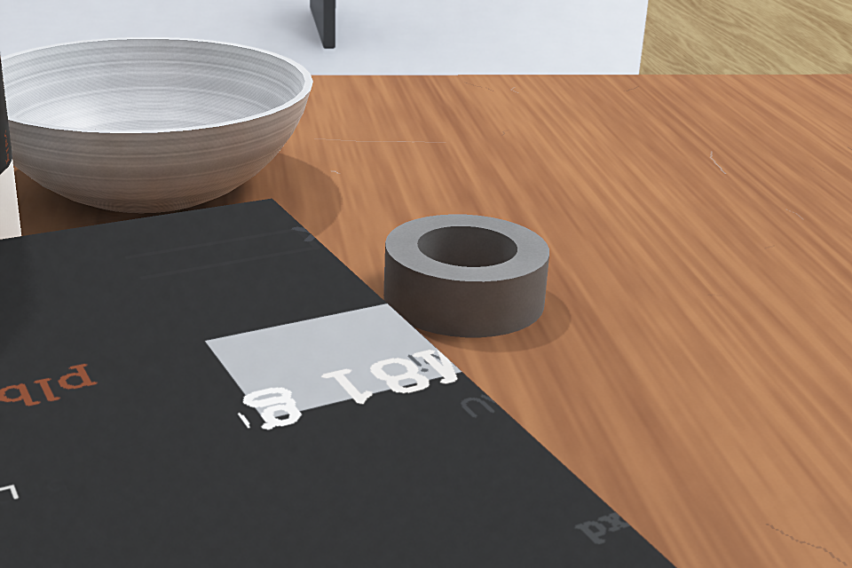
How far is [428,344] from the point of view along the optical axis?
27.9 cm

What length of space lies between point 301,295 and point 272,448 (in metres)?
0.070

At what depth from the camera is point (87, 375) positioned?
259 millimetres

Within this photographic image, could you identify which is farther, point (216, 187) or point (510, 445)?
point (216, 187)

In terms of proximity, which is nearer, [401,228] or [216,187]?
[401,228]

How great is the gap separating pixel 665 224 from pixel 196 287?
0.679 ft

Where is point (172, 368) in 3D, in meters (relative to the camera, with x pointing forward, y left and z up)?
(0.264, 0.058, -0.019)

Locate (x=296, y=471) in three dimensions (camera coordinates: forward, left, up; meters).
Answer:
(0.230, 0.026, -0.037)

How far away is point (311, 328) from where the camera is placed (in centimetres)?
28.4

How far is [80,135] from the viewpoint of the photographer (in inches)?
14.88

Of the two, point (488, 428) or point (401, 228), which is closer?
point (488, 428)

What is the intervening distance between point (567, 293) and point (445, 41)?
299.1cm

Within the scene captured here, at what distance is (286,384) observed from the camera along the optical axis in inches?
10.23

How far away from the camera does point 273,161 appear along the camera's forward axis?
48.3 cm

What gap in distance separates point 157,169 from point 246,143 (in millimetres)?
32

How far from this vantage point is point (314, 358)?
0.888 feet

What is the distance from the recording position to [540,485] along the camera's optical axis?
229mm
